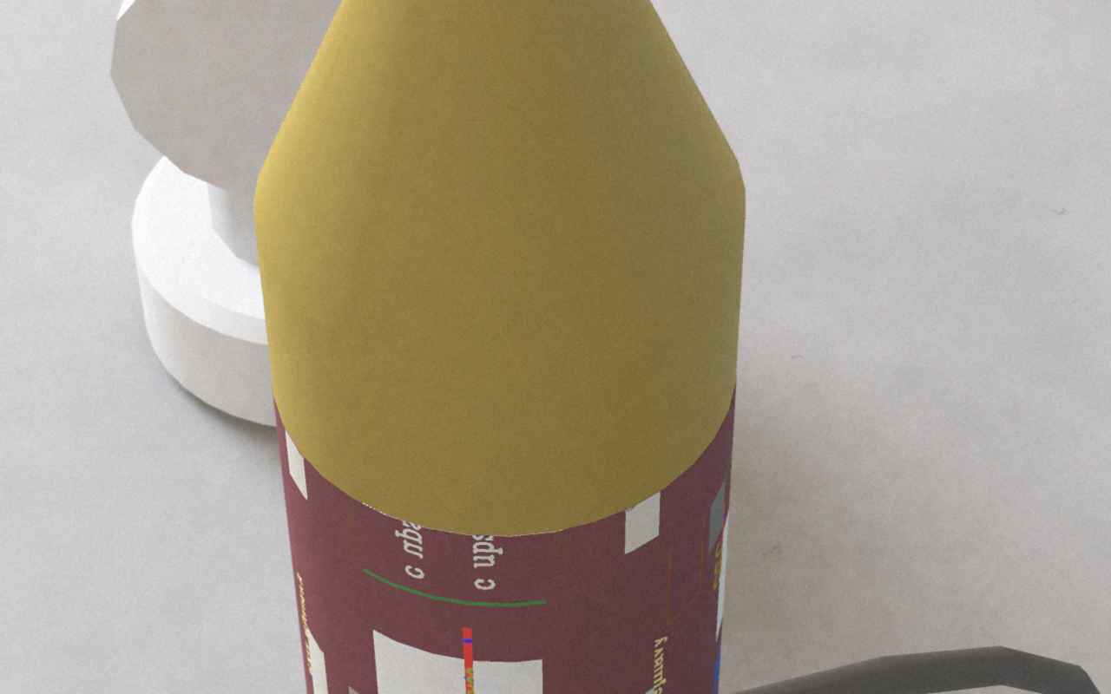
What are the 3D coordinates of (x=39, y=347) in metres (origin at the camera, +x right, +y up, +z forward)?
(-0.124, 0.000, 0.667)

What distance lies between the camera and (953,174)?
2.327ft

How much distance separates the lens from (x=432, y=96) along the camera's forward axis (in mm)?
388

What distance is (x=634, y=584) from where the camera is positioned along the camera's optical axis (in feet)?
1.460

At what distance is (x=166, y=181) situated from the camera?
2.155 ft

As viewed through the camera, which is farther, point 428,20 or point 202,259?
point 202,259

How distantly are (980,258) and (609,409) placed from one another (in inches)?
11.54

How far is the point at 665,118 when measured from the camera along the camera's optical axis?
402 mm

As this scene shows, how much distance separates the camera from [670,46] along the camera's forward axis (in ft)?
1.343

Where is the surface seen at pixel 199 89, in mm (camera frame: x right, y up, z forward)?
(-75, 54, 582)

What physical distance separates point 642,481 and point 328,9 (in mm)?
172

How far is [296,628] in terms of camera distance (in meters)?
0.606

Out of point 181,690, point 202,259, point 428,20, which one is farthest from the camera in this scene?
point 202,259

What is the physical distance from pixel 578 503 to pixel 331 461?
0.039 m

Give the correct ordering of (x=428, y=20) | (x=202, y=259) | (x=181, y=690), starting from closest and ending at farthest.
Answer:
(x=428, y=20) < (x=181, y=690) < (x=202, y=259)

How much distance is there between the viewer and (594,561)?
436mm

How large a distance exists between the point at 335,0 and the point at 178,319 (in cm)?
10.6

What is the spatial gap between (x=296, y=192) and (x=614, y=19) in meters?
0.055

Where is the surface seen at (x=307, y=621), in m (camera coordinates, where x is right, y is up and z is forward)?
(-0.043, -0.047, 0.477)

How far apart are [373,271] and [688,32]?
0.363 metres

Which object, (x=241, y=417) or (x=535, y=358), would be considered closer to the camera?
(x=535, y=358)

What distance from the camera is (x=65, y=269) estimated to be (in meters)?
0.687
